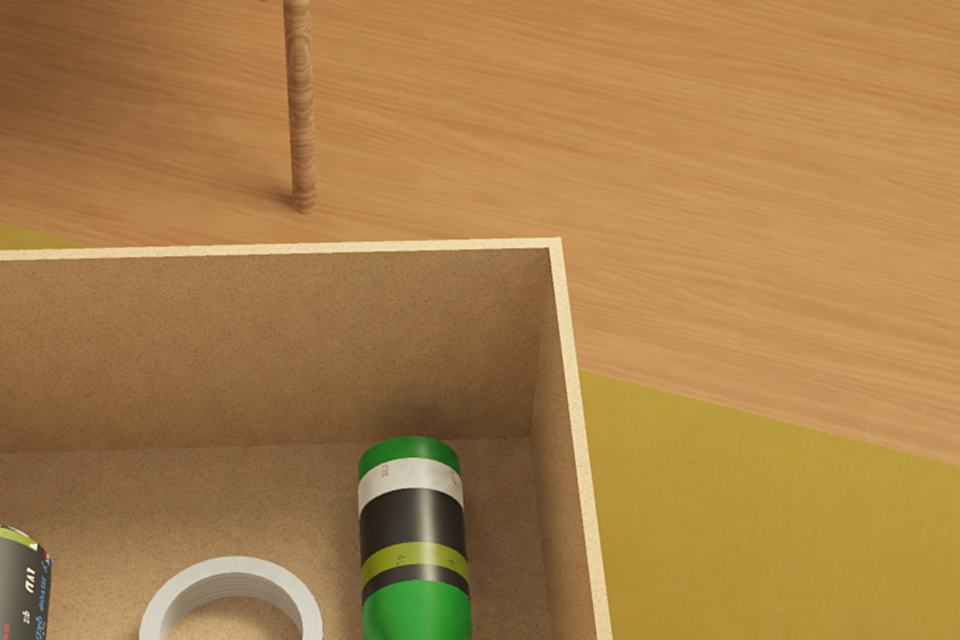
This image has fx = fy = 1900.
Say the depth of point [203, 185].
Options: 129.7 cm | 224.2 cm
Answer:
224.2 cm
how far away is point [153, 448] from point [183, 456]
Answer:
1.8 cm
Quick sanity check: point [183, 456] more than 300 cm out from the camera?
Options: Yes | No
Answer:
No
Give me the depth of point [441, 419].
Options: 54.6 cm | 110.3 cm
Answer:
110.3 cm
In three-dimensional space, how far apart are point [221, 330] and point [203, 185]?
Options: 272.4 cm | 123.9 cm
Answer:
123.9 cm
